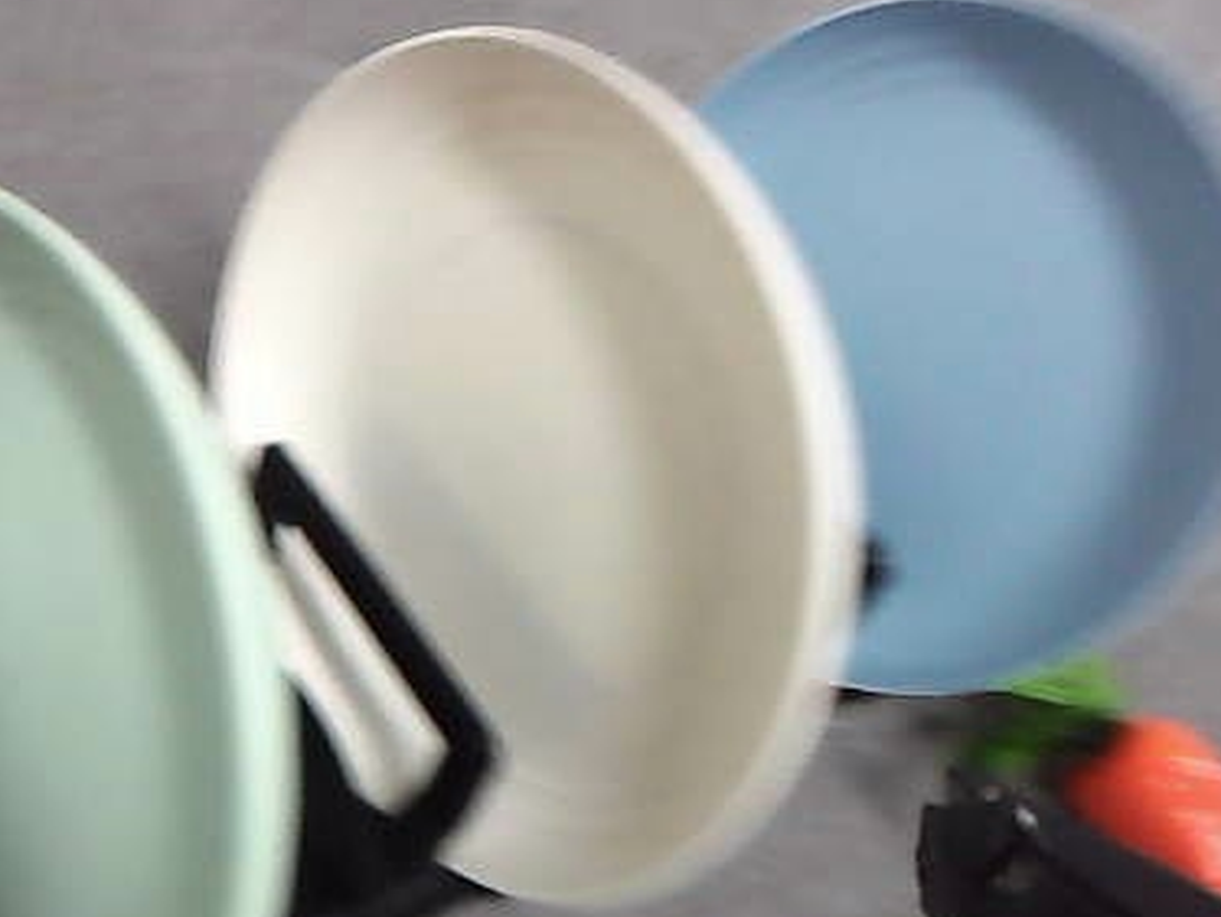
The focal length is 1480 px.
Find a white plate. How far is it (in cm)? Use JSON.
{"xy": [523, 318], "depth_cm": 36.6}
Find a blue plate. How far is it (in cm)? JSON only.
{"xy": [1016, 213], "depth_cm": 43.5}
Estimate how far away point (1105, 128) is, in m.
0.410
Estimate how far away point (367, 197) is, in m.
0.382
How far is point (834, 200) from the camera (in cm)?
46.8
